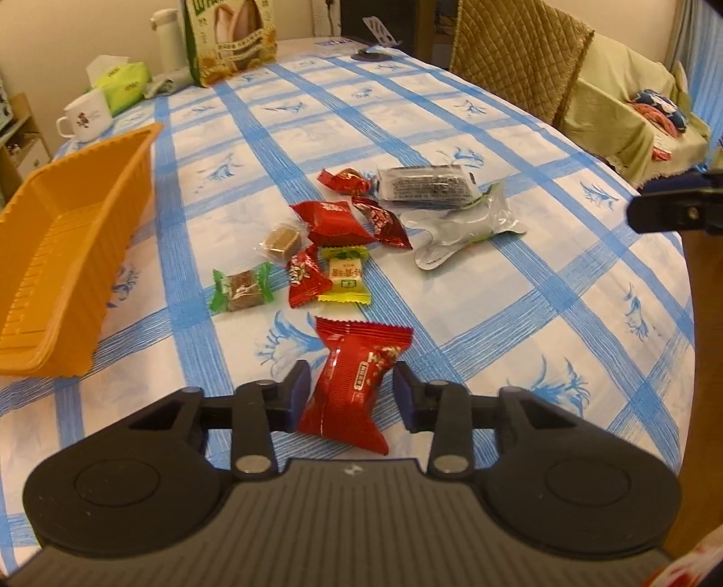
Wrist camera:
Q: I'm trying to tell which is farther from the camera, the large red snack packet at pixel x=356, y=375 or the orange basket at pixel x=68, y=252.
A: orange basket
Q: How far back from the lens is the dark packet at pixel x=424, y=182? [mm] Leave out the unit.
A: 259
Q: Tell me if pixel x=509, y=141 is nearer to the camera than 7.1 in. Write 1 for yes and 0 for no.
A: 0
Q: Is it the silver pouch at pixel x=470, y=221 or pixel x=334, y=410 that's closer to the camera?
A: pixel x=334, y=410
